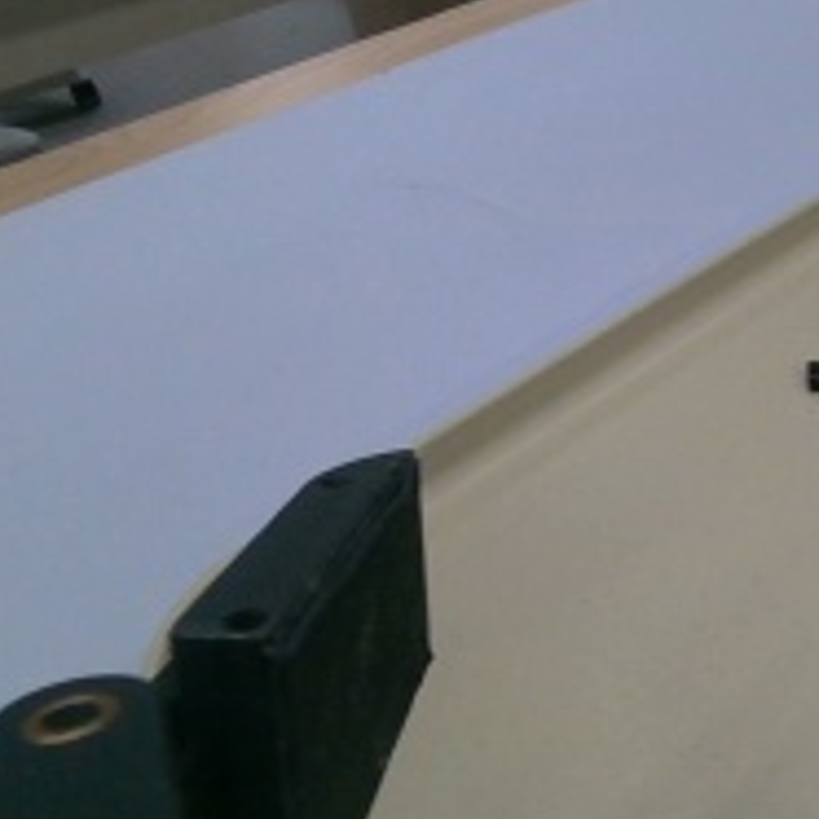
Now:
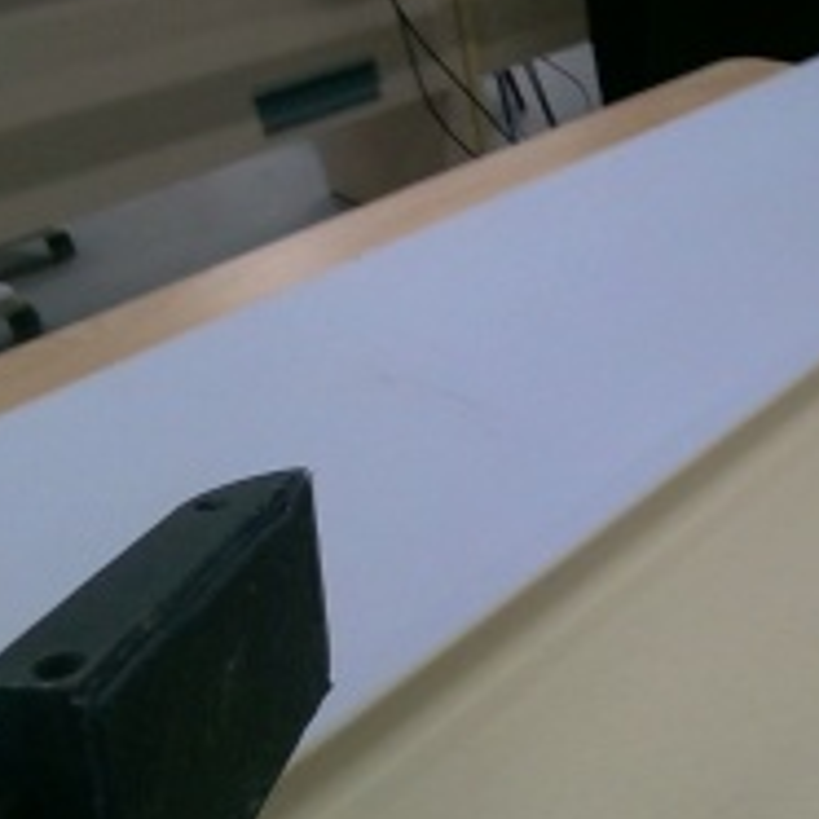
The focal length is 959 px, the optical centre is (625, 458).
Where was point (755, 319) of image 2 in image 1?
[786, 143]
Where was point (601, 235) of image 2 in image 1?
[632, 59]
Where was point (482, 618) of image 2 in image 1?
[493, 402]
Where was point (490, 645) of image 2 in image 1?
[501, 428]
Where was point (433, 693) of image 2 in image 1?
[442, 469]
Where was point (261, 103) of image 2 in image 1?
out of view
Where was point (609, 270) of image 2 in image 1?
[639, 93]
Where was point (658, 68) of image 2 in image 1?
out of view
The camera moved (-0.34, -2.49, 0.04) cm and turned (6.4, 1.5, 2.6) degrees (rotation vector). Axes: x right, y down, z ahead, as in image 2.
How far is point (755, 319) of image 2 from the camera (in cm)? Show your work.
In image 1: (786, 143)
Lens distortion: small
Corrected for the turn = (786, 143) rotated by (-6.4, -1.5, -2.6) degrees = (744, 253)
Parallax in y = 253 - 319 = -66 px
Pixels from centre = 253 - 458 = -205 px
Depth = (focal length · move down - pixels from centre · move ahead) / parallax = (959 · (-2.49) - (-205) · 0.04) / (-66) = (-2387.91 - (-8.2)) / (-66) = -2379.71 / (-66) = 36.1 cm
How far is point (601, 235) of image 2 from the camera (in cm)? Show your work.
In image 1: (632, 59)
Lens distortion: small
Corrected for the turn = (632, 59) rotated by (-6.4, -1.5, -2.6) degrees = (592, 180)
Parallax in y = 180 - 235 = -55 px
Pixels from centre = 180 - 458 = -278 px
Depth = (focal length · move down - pixels from centre · move ahead) / parallax = (959 · (-2.49) - (-278) · 0.04) / (-55) = (-2387.91 - (-11.12)) / (-55) = -2376.79 / (-55) = 43.2 cm
